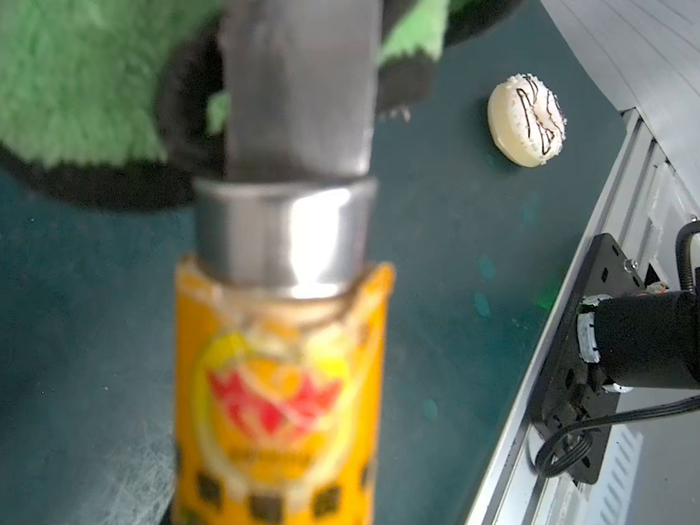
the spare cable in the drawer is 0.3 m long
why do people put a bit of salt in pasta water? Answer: it seasons the pasta while it cooks.
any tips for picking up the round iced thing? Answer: grip its sides gently
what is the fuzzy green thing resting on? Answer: the dark green tabletop
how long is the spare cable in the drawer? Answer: the spare cable is 0.3 m long.
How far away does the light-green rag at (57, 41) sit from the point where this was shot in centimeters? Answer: 4.9
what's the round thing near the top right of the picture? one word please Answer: doughnut
